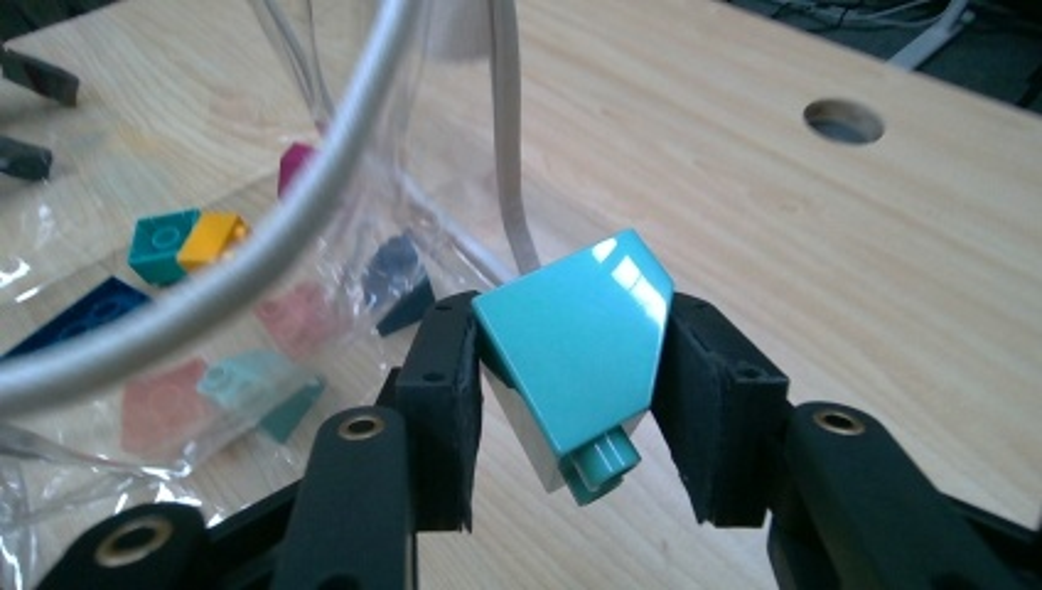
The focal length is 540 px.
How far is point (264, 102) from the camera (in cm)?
38.2
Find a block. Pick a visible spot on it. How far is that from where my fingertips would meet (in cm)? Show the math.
Where the fingertips would meet: pixel (562, 326), depth ≈ 11.2 cm
Block: pixel (160, 232), depth ≈ 27.8 cm
Forward = object depth - fingertip depth = 27.8 - 11.2 = 16.6 cm
Right of the fingertips ≈ -19.7 cm
Down from the fingertips ≈ -4.0 cm
Total distance = √(forward² + right² + down²) = √(16.6² + (-19.7)² + (-4.0)²) = 26.1 cm
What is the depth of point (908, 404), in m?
0.232
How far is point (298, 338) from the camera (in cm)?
26.3
